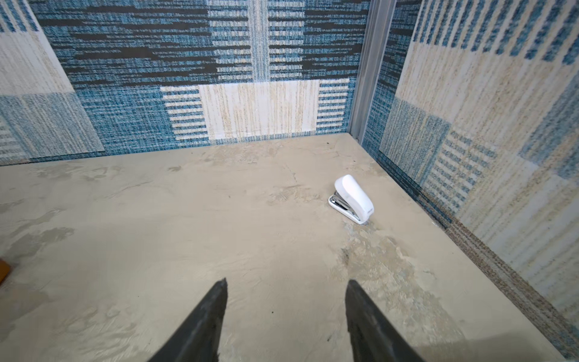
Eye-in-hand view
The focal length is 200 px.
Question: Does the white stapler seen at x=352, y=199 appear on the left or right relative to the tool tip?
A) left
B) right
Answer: B

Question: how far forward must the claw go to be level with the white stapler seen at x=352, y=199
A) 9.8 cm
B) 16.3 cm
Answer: B

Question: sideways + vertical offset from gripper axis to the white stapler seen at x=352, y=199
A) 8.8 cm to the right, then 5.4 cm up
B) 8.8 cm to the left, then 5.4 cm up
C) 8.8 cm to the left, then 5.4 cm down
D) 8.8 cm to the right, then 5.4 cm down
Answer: D

